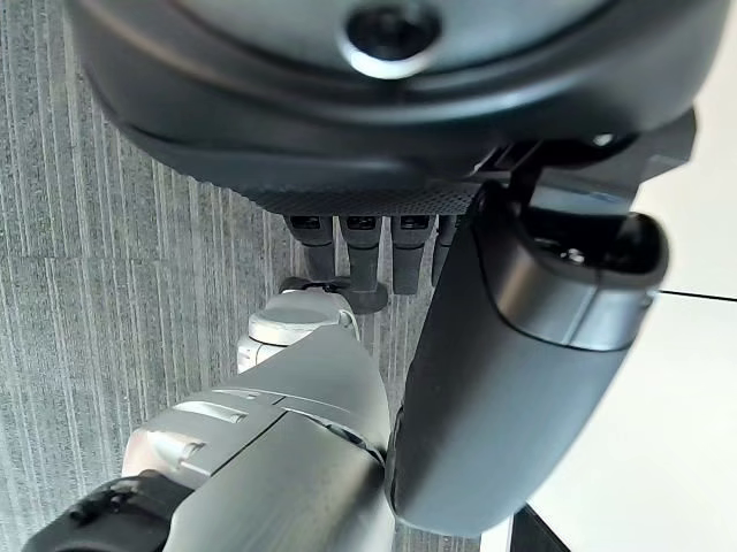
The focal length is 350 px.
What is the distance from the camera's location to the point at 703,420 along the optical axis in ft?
1.161

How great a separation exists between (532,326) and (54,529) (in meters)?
0.104

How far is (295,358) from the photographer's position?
0.175m

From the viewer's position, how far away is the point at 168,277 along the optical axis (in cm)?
56.1

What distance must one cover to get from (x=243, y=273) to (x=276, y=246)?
7.0cm

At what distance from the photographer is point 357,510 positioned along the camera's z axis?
98 millimetres

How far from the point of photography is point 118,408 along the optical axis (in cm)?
58.8

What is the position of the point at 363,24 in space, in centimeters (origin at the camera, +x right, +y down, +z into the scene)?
(-0.3, -3.1, 4.1)

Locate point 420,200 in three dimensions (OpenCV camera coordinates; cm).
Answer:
(1.0, -2.6, 10.0)

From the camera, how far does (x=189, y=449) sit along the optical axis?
0.099m

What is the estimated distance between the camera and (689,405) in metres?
0.367

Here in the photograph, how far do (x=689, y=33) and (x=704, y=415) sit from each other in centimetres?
45.2

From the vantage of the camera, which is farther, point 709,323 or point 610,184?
point 709,323

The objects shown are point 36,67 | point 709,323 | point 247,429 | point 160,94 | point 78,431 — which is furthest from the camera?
point 78,431

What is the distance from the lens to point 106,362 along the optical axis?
1.870 feet

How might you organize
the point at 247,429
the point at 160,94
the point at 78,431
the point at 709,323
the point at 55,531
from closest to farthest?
the point at 160,94
the point at 55,531
the point at 247,429
the point at 709,323
the point at 78,431

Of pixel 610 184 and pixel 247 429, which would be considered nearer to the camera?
pixel 610 184

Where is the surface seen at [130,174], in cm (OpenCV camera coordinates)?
(-38.2, -17.6, 52.5)

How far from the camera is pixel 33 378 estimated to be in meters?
0.554

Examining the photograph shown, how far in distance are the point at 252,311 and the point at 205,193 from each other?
200 mm

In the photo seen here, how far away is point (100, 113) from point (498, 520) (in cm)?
68.7
